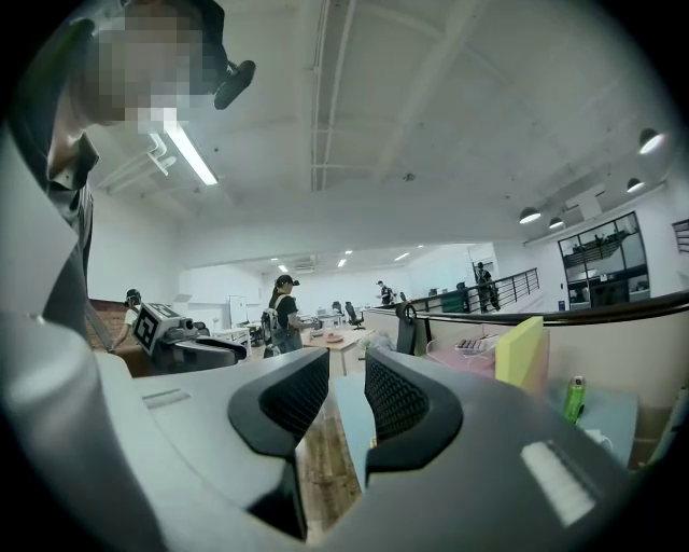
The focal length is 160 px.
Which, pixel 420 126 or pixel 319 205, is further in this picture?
pixel 319 205

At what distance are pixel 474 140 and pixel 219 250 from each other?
5.174 m

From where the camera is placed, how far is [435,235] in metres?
3.327

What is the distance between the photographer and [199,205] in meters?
2.636

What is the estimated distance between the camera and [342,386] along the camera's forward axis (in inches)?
32.62

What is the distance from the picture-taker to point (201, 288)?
3.333 metres

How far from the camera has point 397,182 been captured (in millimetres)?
3318

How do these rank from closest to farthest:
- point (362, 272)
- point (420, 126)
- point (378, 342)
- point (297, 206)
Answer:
1. point (378, 342)
2. point (420, 126)
3. point (297, 206)
4. point (362, 272)

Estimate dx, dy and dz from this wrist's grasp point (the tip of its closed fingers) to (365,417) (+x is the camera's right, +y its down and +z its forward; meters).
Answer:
(0.087, 0.551, 0.424)

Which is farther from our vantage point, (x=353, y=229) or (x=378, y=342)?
(x=353, y=229)

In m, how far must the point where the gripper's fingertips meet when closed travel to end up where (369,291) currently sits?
5.718

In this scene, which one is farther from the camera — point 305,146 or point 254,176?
point 254,176

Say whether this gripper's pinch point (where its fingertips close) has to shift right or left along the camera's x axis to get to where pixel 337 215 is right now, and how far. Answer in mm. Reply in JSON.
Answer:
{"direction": "left", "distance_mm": 155}

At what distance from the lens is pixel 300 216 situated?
2975 millimetres

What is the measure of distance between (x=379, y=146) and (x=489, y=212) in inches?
151.63

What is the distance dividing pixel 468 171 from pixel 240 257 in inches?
204.76

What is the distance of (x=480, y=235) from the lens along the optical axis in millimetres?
3610

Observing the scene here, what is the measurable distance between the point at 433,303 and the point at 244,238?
4.052 m

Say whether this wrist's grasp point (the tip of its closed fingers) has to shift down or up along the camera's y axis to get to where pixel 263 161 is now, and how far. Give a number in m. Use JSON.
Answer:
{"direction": "up", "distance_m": 1.798}

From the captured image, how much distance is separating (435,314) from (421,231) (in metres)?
2.566

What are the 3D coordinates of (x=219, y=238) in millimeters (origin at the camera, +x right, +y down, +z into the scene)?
(-2462, -613, 2667)

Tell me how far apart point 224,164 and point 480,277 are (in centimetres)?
664.8

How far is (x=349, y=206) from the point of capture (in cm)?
311.9

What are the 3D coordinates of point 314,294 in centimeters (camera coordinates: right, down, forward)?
(-106.6, 84.4, 550.8)

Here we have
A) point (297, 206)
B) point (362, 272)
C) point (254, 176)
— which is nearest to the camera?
point (254, 176)

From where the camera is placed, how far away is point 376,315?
2.264 metres

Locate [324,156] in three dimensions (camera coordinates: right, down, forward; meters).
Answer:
(-0.341, -1.822, 2.296)
